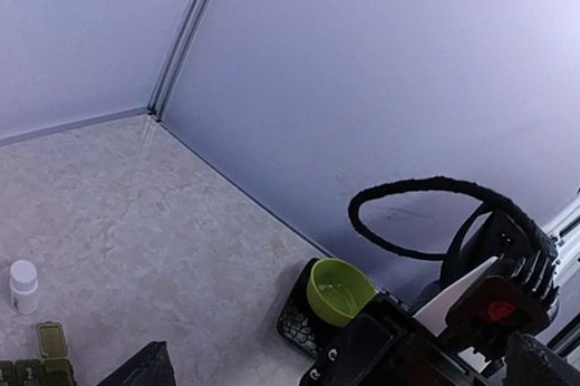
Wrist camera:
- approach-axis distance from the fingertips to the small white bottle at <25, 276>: 0.16 m.
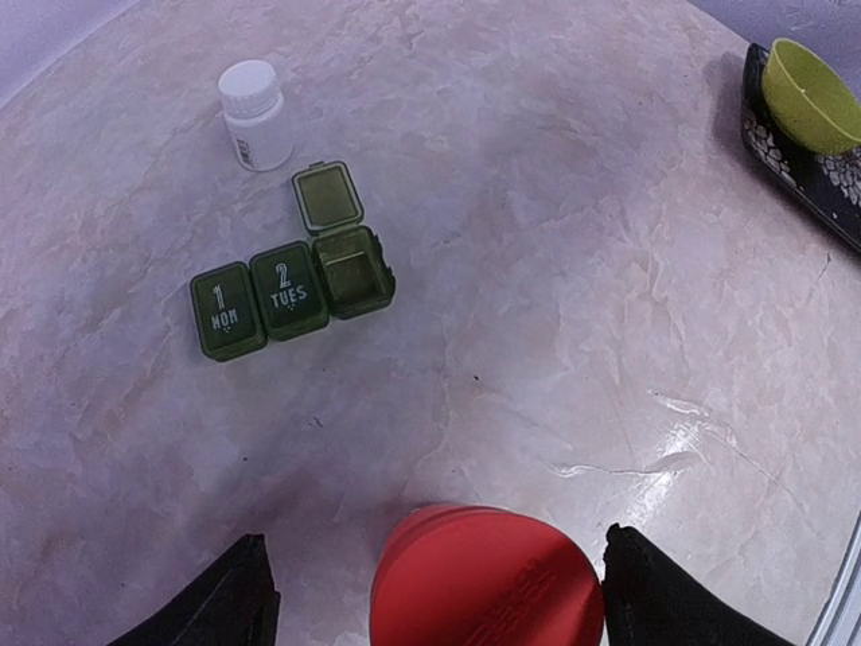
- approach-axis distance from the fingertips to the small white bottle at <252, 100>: 0.16 m.
